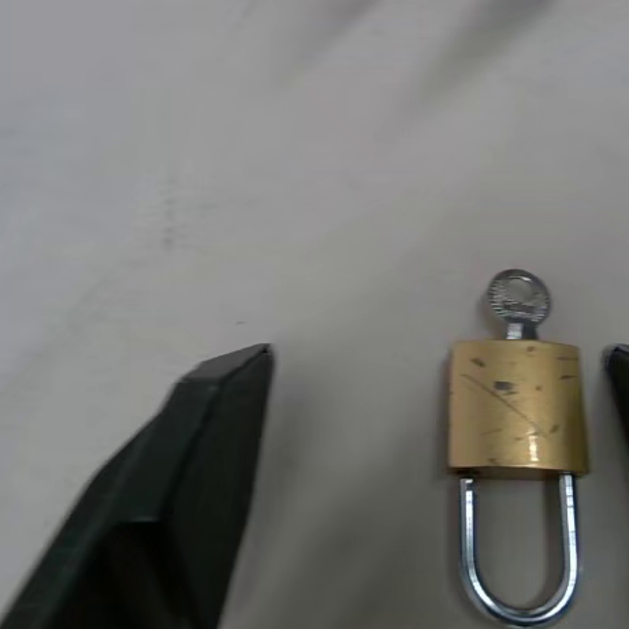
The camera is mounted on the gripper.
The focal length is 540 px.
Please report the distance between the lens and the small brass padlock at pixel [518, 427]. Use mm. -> 89
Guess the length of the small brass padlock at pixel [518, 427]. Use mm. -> 64
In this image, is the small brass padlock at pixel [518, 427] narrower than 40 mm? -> yes
